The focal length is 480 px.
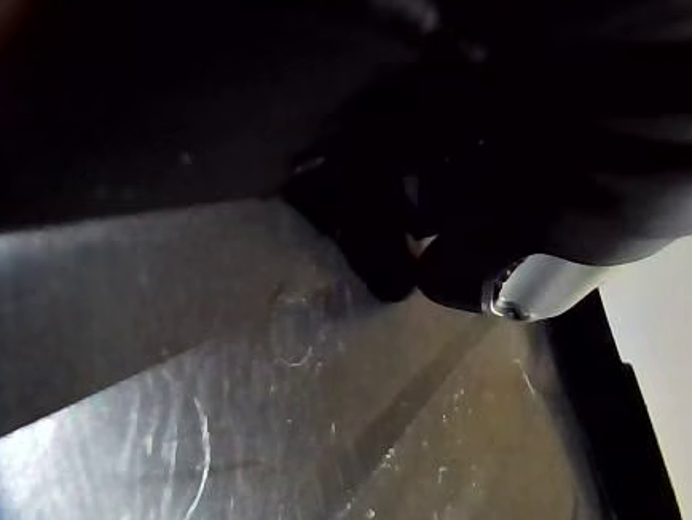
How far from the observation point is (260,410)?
2.90 inches

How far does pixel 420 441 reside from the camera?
0.333 ft

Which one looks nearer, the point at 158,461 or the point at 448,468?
the point at 158,461

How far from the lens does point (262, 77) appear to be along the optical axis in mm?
74

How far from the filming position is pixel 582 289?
74mm

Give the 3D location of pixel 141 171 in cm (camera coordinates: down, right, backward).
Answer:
(-1.1, -2.6, -6.4)

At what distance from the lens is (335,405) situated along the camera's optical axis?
8.6 cm

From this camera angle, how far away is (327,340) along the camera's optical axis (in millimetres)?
88

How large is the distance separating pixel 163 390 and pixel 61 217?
0.081ft

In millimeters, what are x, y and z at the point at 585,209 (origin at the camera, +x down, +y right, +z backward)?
(-6, 31, -63)

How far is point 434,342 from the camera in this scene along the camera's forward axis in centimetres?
11.2

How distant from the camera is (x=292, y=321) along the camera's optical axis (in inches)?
3.23

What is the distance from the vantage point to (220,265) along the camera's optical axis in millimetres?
75

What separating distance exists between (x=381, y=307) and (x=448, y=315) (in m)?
0.02

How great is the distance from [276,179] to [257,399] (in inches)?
1.47

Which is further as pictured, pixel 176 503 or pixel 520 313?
pixel 520 313

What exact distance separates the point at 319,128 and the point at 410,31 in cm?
2.2

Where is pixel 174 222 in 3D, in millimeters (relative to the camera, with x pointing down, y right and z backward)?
(-5, -25, -71)

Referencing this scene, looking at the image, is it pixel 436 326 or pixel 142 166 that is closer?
pixel 142 166

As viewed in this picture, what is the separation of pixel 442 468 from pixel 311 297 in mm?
50

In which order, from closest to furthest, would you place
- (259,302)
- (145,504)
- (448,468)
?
1. (145,504)
2. (259,302)
3. (448,468)

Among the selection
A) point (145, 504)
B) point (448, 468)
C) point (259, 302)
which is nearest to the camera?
point (145, 504)

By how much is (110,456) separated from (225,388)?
0.058 feet
